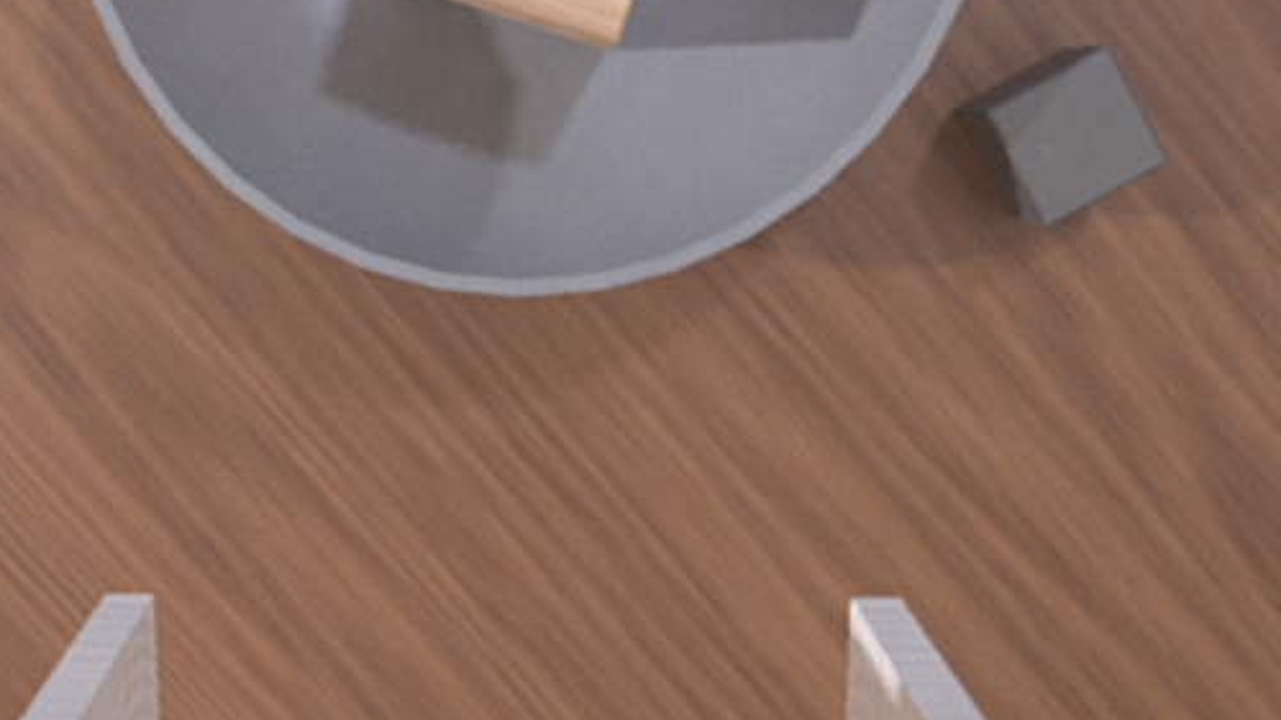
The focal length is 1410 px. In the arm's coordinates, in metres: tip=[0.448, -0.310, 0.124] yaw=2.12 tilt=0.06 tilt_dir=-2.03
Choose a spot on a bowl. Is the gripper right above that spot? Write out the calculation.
Bowl: at (467, 108)
Going straight down, the gripper lands at: (524, 389)
Offset right in the image ≈ -0.012 m
Offset up in the image ≈ 0.061 m
Image right, in the arm's axes = (cos(yaw), sin(yaw)) = (cos(2.12), sin(2.12)) = (-0.522, 0.853)
Image up, in the arm's axes = (-sin(yaw), cos(yaw)) = (-0.853, -0.522)
Move = offset right * image right + offset up * image up = -0.012 * (-0.522, 0.853) + 0.061 * (-0.853, -0.522) = (-0.046, -0.042) m
Target = tip + move = (0.448, -0.310) + (-0.046, -0.042) = (0.402, -0.352) m
Length of the move = sqrt((-0.046)^2 + (-0.042)^2) = 0.062 m
Lined up (within 0.02 m)? 0.062 >= 0.02, so no
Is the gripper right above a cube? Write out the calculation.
Cube: at (1059, 134)
Going straight down, the gripper lands at: (524, 389)
Offset right in the image ≈ 0.103 m
Offset up in the image ≈ 0.057 m
Image right, in the arm's axes = (cos(yaw), sin(yaw)) = (cos(2.12), sin(2.12)) = (-0.522, 0.853)
Image up, in the arm's axes = (-sin(yaw), cos(yaw)) = (-0.853, -0.522)
Move = offset right * image right + offset up * image up = 0.103 * (-0.522, 0.853) + 0.057 * (-0.853, -0.522) = (-0.102, 0.058) m
Target = tip + move = (0.448, -0.310) + (-0.102, 0.058) = (0.346, -0.252) m
Length of the move = sqrt((-0.102)^2 + 0.058^2) = 0.117 m
Lined up (within 0.02 m)? 0.117 >= 0.02, so no
